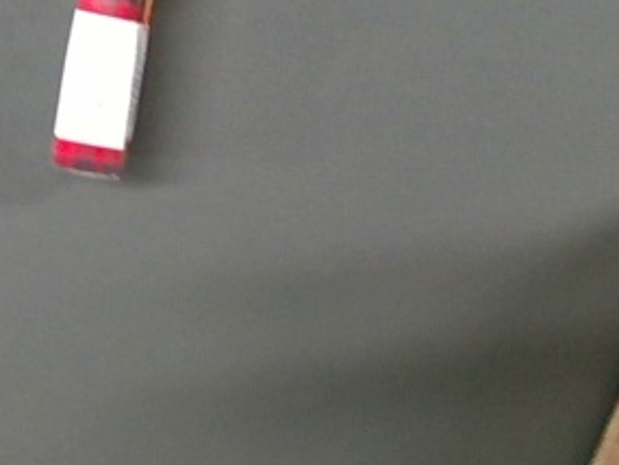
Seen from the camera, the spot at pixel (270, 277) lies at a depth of 641 mm.
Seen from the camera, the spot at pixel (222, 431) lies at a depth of 665 mm.
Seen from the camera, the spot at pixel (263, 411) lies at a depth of 666 mm.
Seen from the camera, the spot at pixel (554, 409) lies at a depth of 703 mm.
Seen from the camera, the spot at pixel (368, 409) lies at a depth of 679 mm.
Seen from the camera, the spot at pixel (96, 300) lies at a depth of 624 mm.
